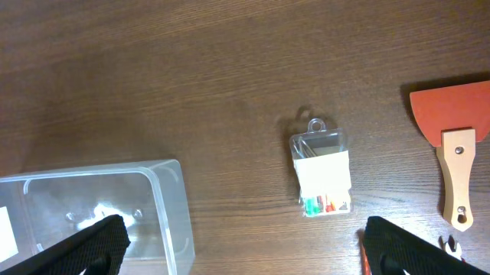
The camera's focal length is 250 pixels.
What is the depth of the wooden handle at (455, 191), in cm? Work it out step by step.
Physical span: about 12.4 cm
Endpoints: (455, 131), (455, 228)
Span in pixels = 228 - 131 = 97 px
Depth = focal length * physical span / span in pixels = 250 * 12.4 / 97 = 32.0 cm
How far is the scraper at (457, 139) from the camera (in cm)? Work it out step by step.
Physical span: about 17.5 cm
Endpoints: (449, 86), (470, 225)
Span in pixels = sqrt((470 - 449)^2 + (225 - 86)^2) = 141 px
Depth = focal length * physical span / span in pixels = 250 * 17.5 / 141 = 31.0 cm
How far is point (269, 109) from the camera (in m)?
0.338
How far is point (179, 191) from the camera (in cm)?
35.2
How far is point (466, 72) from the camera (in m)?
0.299
